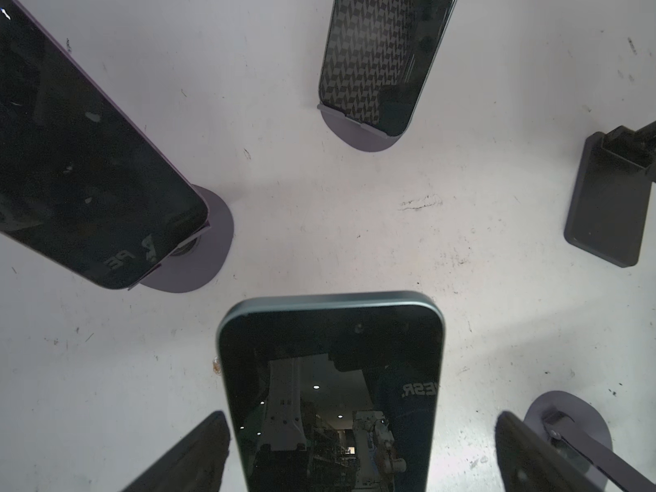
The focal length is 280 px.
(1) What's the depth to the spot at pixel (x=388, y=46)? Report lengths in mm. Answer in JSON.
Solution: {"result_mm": 201}
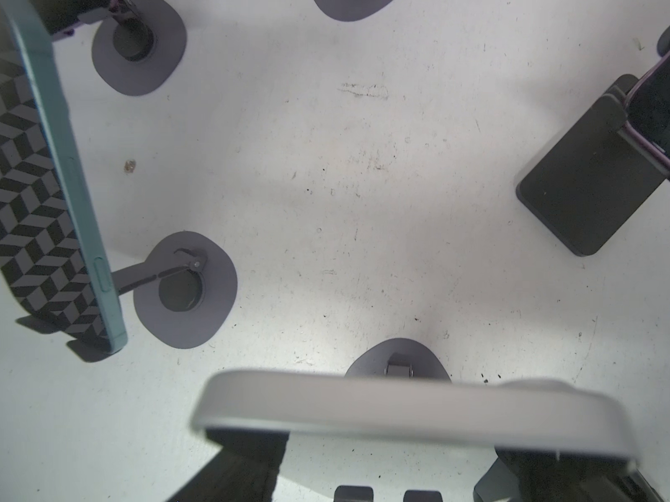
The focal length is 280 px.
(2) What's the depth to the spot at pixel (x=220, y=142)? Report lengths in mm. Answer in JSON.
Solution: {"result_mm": 266}
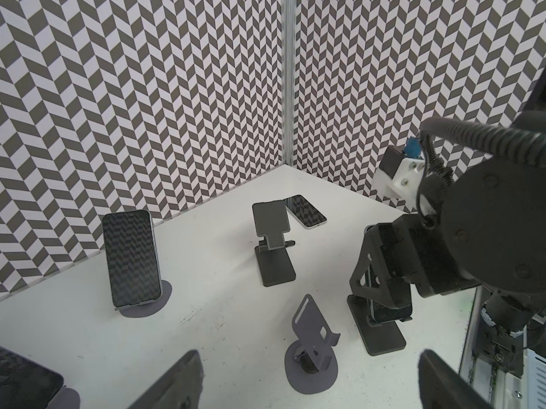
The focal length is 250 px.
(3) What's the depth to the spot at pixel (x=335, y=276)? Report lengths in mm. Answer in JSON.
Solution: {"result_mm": 522}
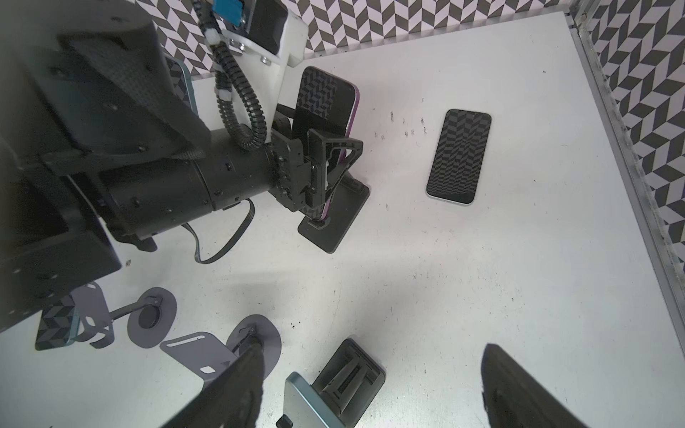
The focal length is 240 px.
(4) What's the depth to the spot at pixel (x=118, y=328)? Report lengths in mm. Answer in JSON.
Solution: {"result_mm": 391}
